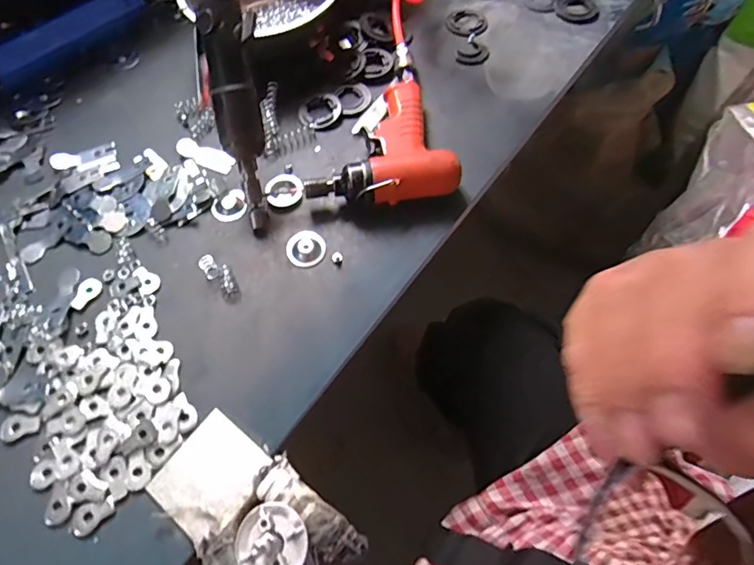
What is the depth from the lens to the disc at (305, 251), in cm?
46.6
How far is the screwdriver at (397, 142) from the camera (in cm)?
50.2
